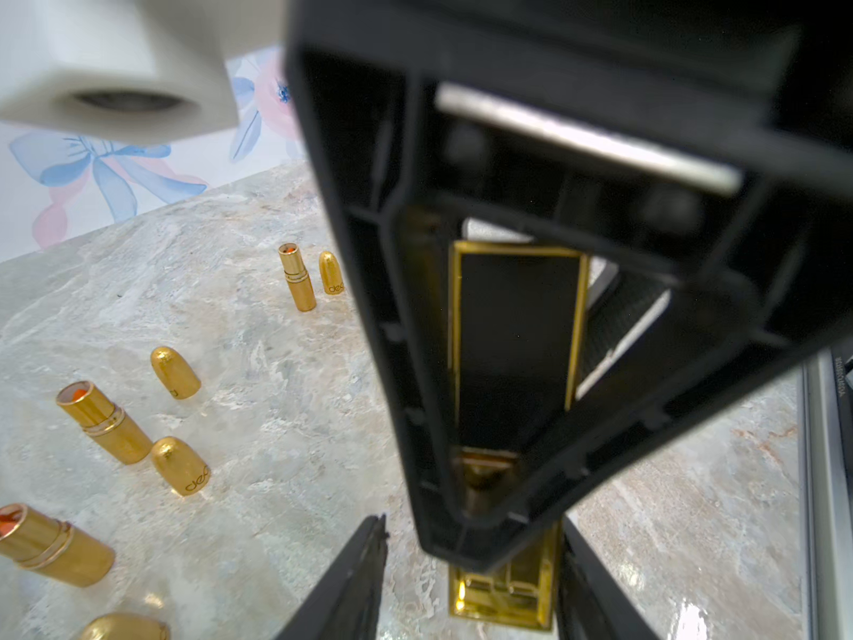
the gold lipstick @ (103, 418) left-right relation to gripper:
left
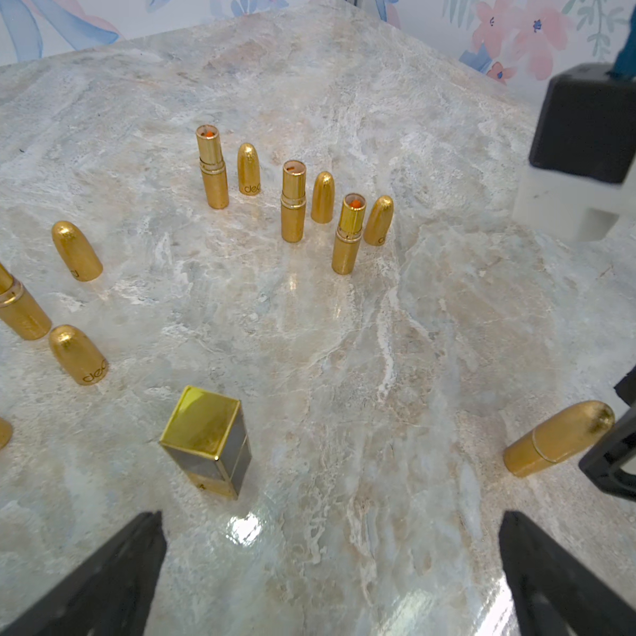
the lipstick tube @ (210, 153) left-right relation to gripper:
left
